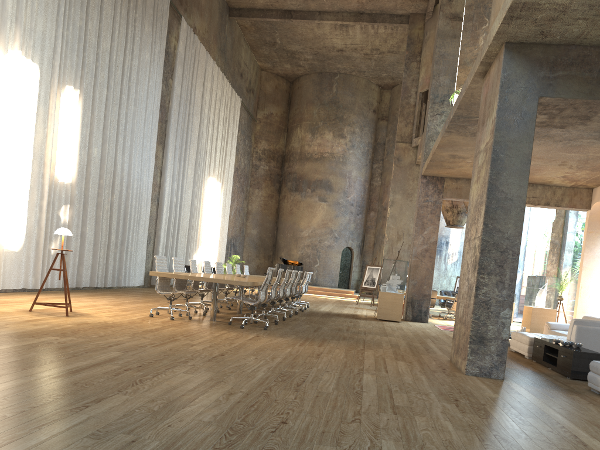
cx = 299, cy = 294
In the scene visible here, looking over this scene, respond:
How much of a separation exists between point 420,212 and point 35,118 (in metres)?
9.13

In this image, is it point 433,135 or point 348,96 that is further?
point 348,96

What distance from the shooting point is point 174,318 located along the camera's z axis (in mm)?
8408

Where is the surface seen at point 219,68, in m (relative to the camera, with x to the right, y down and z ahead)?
(-3.17, -8.89, 20.28)

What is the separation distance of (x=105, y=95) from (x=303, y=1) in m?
11.4

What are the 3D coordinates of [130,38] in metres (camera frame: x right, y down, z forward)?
(-4.38, -6.60, 13.29)

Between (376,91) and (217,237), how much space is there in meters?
12.8

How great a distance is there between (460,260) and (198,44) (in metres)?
16.8

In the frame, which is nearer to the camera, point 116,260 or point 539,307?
point 116,260

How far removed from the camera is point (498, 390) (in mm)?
5303

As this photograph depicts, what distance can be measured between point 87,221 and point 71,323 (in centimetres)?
605

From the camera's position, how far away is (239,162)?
2548 cm

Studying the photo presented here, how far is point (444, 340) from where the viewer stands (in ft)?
32.0

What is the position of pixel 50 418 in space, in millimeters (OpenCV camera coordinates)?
(-1455, 720, 3005)

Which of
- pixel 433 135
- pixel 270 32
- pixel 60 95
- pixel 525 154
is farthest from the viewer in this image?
pixel 270 32

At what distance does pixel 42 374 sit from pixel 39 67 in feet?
27.4

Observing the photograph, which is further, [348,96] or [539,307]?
[539,307]

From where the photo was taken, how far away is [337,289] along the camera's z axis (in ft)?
85.1

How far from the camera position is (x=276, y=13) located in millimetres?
21067

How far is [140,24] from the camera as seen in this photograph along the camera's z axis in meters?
13.8

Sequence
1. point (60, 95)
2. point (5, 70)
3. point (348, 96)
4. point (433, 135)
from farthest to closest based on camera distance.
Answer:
point (348, 96), point (433, 135), point (60, 95), point (5, 70)

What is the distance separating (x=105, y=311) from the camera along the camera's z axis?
8.64m

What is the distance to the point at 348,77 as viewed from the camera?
27016mm
